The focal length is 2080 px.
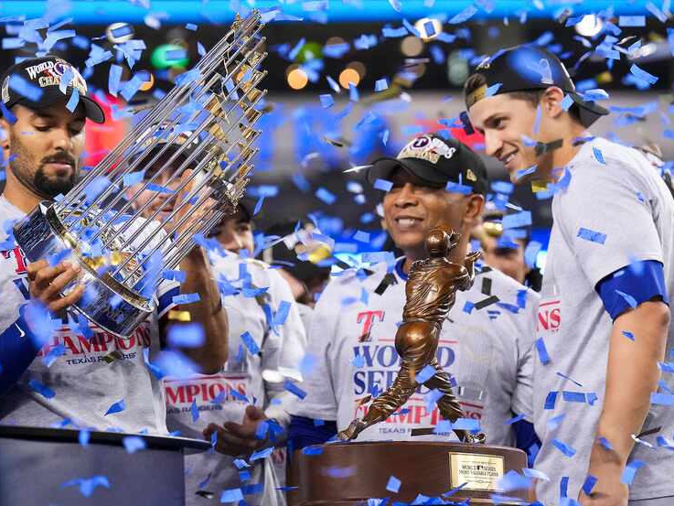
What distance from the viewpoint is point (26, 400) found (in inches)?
178

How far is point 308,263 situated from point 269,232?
28 cm

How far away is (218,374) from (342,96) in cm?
842

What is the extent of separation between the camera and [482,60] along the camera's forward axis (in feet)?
16.7

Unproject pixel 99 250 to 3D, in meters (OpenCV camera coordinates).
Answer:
(-0.44, -0.01, 3.87)

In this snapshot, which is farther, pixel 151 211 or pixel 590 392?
pixel 151 211

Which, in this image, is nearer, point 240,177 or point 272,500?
point 240,177

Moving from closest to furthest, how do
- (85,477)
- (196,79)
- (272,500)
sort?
(85,477)
(196,79)
(272,500)

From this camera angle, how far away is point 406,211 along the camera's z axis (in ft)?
18.0

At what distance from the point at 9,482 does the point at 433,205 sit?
271 cm

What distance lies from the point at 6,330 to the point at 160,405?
72 cm

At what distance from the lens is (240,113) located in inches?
163

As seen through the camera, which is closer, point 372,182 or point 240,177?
point 240,177

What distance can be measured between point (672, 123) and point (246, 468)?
9516 mm

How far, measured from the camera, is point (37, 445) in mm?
3012

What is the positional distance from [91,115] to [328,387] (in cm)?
97

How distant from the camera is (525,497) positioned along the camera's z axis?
3654 mm

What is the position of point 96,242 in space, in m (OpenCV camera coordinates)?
(-0.45, -0.02, 3.90)

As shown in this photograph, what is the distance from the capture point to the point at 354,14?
578 inches

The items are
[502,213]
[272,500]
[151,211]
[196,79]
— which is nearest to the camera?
[196,79]

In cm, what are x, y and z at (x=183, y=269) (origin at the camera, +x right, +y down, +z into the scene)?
(-34, 4, 467)

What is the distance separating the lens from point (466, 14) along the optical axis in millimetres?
4853

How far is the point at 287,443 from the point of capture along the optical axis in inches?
225
